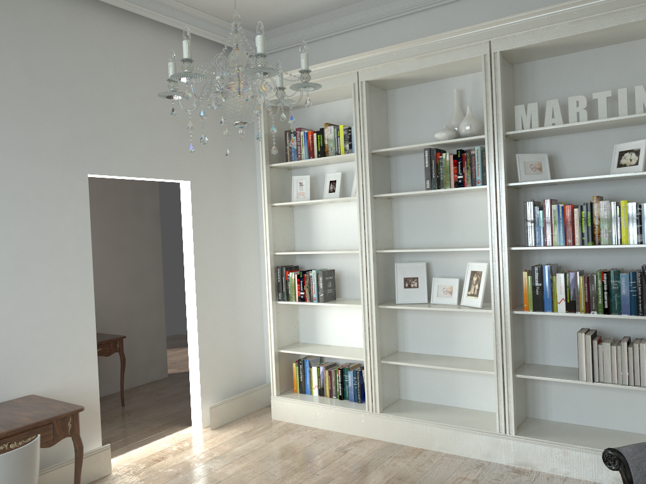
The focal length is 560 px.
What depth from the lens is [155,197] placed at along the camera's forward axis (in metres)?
6.21

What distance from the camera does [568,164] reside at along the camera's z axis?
3.66m

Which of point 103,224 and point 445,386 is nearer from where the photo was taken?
point 445,386

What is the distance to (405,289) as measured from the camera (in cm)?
416

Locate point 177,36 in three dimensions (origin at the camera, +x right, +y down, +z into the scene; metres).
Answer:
(-1.15, -1.63, 4.42)

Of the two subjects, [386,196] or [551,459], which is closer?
[551,459]

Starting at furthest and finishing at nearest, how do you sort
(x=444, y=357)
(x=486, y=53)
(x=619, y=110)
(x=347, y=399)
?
(x=347, y=399), (x=444, y=357), (x=486, y=53), (x=619, y=110)

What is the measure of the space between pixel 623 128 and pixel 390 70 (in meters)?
1.55

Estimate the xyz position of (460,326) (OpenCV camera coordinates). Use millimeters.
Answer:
(1014, 624, 4116)

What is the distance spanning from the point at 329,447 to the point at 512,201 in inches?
84.4

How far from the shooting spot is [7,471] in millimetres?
2253

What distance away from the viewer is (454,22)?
4.06 meters

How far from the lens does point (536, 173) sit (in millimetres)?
3575

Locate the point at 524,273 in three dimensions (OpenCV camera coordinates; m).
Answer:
(1.28, 0.20, 3.55)

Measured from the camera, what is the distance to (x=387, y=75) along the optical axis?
3.96 meters

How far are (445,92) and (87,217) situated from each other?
105 inches

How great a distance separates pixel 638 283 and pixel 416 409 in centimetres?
178

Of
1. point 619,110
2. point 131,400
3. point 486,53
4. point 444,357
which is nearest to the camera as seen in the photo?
point 619,110

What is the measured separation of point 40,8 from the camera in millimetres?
3509

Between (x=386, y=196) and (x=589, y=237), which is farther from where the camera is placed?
(x=386, y=196)

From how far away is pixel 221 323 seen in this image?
4732 mm

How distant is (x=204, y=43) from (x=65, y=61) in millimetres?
1322

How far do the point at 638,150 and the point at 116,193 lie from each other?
15.5ft
